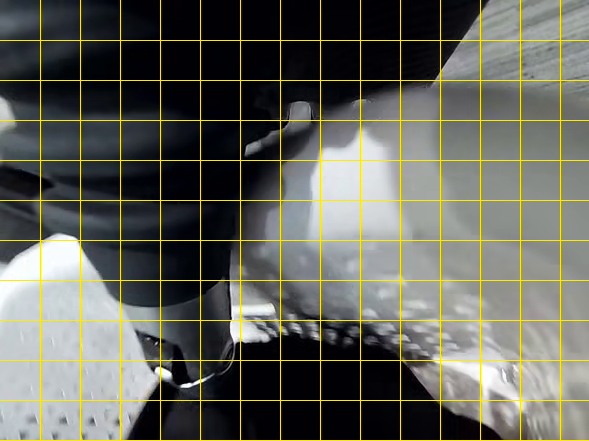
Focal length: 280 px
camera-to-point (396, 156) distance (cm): 8.4
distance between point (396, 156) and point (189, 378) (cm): 8.9
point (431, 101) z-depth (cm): 8.2
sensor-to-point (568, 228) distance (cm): 7.7
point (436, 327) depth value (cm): 9.2
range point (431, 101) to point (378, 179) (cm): 2.7
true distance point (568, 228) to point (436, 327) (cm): 4.7
